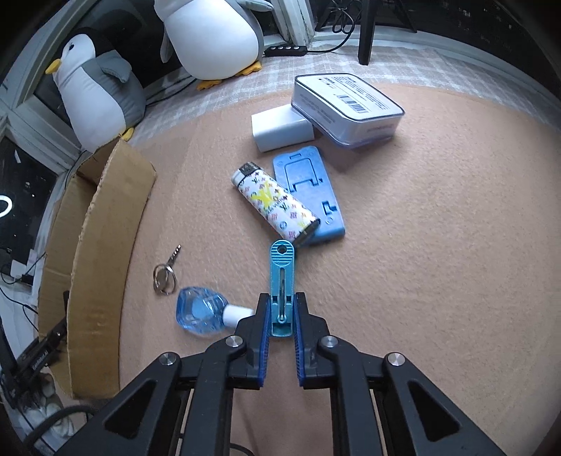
> How far away does the white block @ (282, 128) sit from the point where this was shot? Roughly is fine.
approximately 149 millimetres
> How far away does the white lidded case @ (347, 109) sit from the point where this was shot? Roughly is fine.
approximately 115 millimetres
> How far away does the blue stand @ (310, 191) sit from the point where this was shot? Roughly is fine.
approximately 141 millimetres
> How far away does the light blue plastic clip @ (281, 277) sit from the point where this was shot? Roughly is fine.
approximately 112 millimetres
> How far away does the box wall @ (102, 253) sit from the point where this was shot? Roughly is fine.
approximately 139 millimetres
> How far away does the patterned lighter @ (277, 205) sit from the point where this was shot? Roughly is fine.
approximately 131 millimetres
> What's the distance to the spot at pixel (175, 183) from the camera position? Roughly is fine.
approximately 192 millimetres
